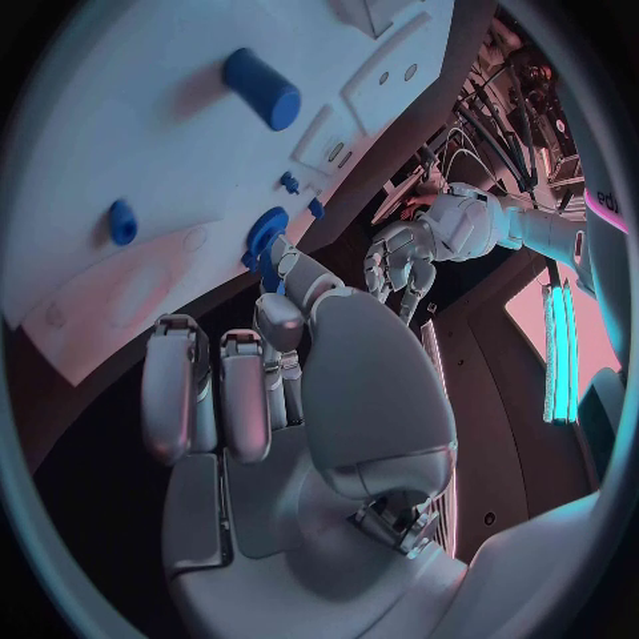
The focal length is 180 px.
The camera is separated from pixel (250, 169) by 5 inches.
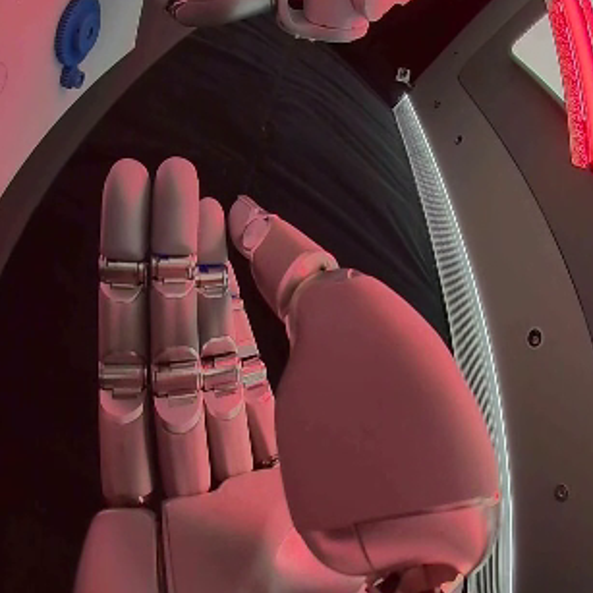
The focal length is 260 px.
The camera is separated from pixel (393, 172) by 71 inches.
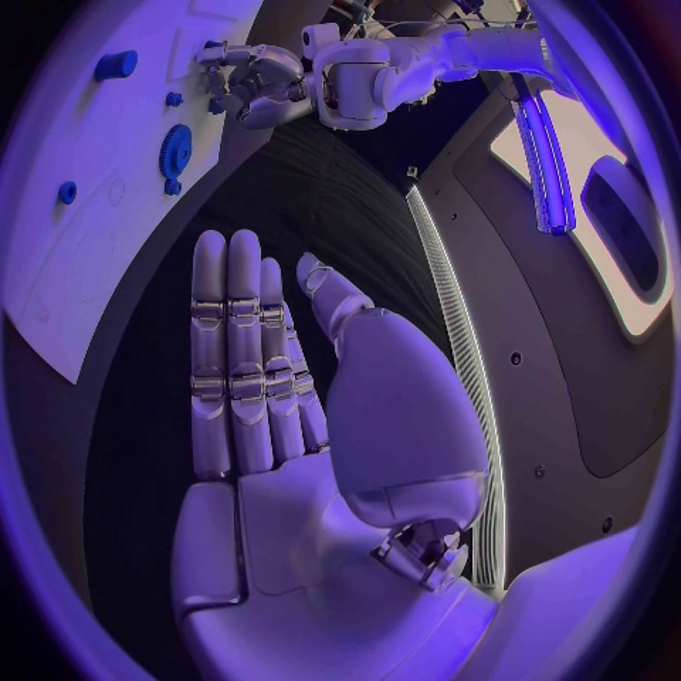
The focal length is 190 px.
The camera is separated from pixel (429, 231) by 80 inches.
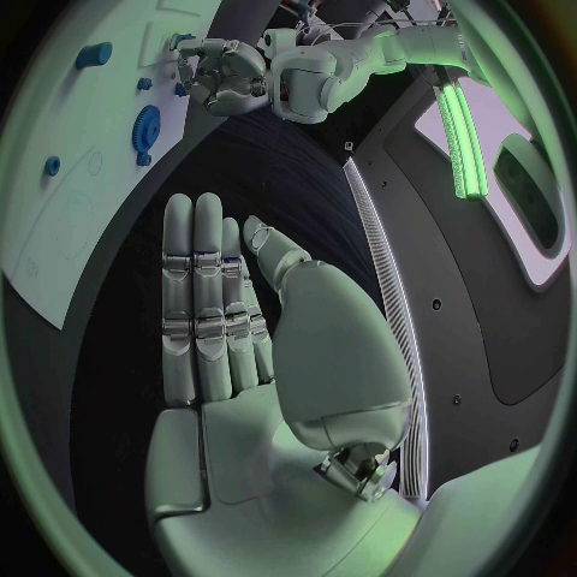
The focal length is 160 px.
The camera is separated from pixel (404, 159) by 58 inches.
